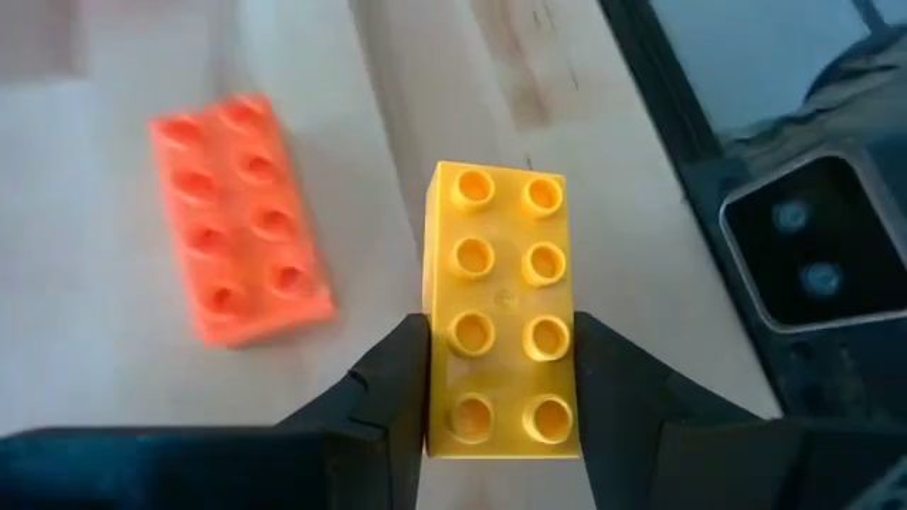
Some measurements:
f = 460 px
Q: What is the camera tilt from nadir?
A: 18 degrees.
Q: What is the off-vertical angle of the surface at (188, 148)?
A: 88 degrees.
